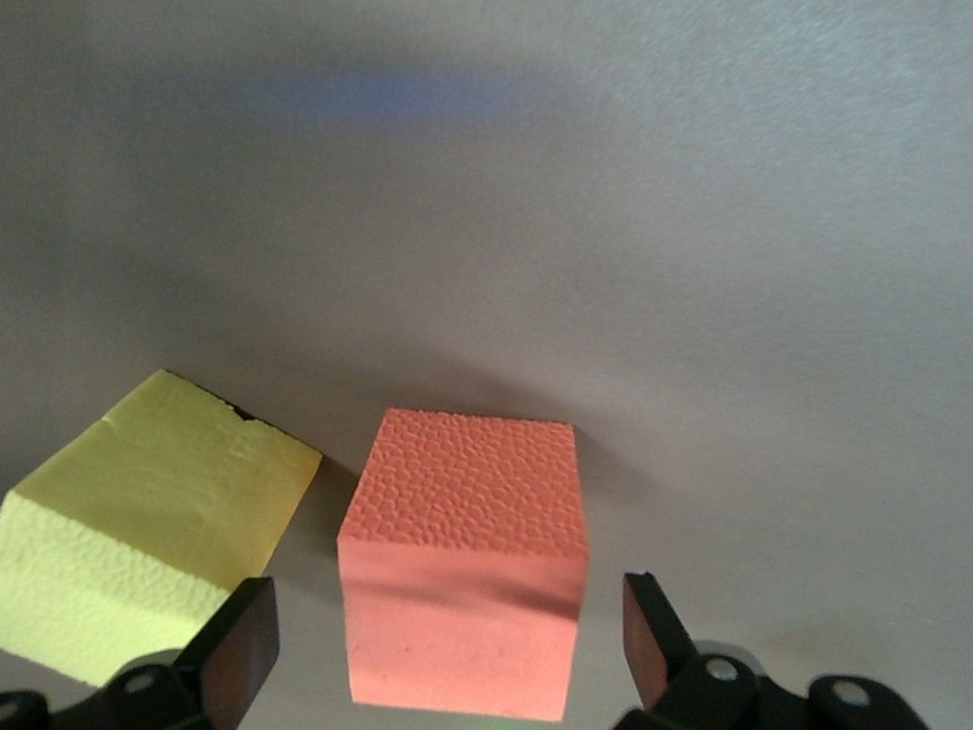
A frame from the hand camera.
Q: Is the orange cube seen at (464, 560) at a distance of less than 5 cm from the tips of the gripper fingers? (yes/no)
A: yes
